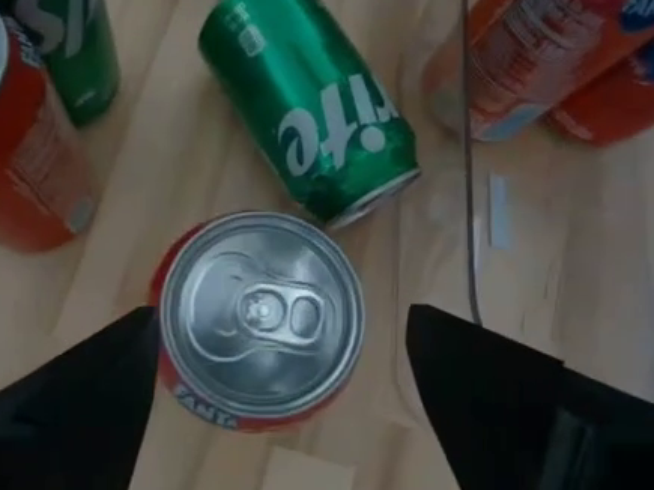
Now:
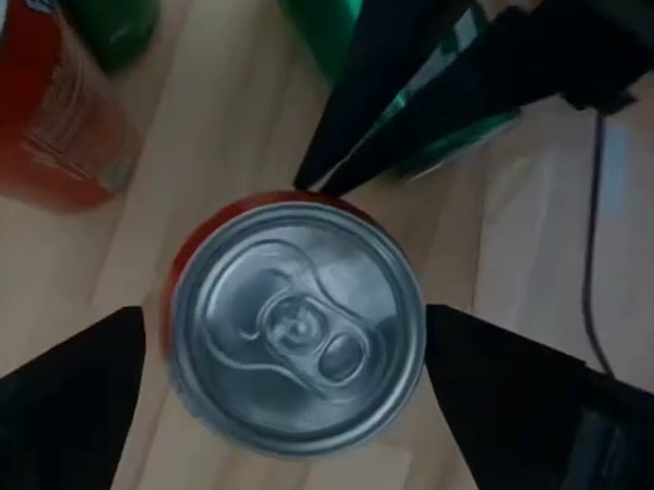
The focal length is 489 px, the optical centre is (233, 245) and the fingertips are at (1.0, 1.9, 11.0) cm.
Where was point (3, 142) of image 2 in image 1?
out of view
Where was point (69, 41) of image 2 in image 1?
[51, 92]
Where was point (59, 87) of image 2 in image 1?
[41, 126]
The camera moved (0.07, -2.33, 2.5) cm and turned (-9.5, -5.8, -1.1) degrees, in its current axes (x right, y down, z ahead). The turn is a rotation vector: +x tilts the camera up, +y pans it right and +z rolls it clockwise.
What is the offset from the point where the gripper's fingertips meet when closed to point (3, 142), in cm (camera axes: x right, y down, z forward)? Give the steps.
Match in image 1: out of view, so can't triangulate
Depth by eye: about 12.7 cm
Right of the camera = (x - centre x) * depth / focal length = (3 - 233) * 12.7 / 489 = -6.0 cm
Down from the camera = (y - centre y) * depth / focal length = (142 - 245) * 12.7 / 489 = -2.7 cm
From the fingertips = (right, down, depth) - fingertips = (-6.0, -2.7, 12.7) - (1.0, 1.9, 11.0) = (-7.0, -4.6, 1.7) cm
If I closed now, would that point be between the fingertips? no
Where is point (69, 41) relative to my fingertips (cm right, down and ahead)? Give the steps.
Match in image 1: (51, 92)
Lens distortion: small
With the camera's turn undone = (51, 92) rotated by (9.5, 5.8, 1.1) degrees = (99, 1)
Parallax in y = 1 - 41 = -40 px
Pixels from centre = 1 - 245 = -244 px
Depth = (focal length * move down - pixels from centre * move ahead) / parallax = (489 * (-2.33) - (-244) * 2.5) / (-40) = (-1139.37 - (-610)) / (-40) = -529.37 / (-40) = 13.2 cm
Right of the camera = (x - centre x) * depth / focal length = (69 - 233) * 13.2 / 489 = -4.4 cm
Down from the camera = (y - centre y) * depth / focal length = (41 - 245) * 13.2 / 489 = -5.5 cm
From the fingertips = (right, down, depth) - fingertips = (-4.4, -5.5, 13.2) - (1.0, 1.9, 11.0) = (-5.4, -7.4, 2.2) cm
If I closed now, would that point be between the fingertips? no
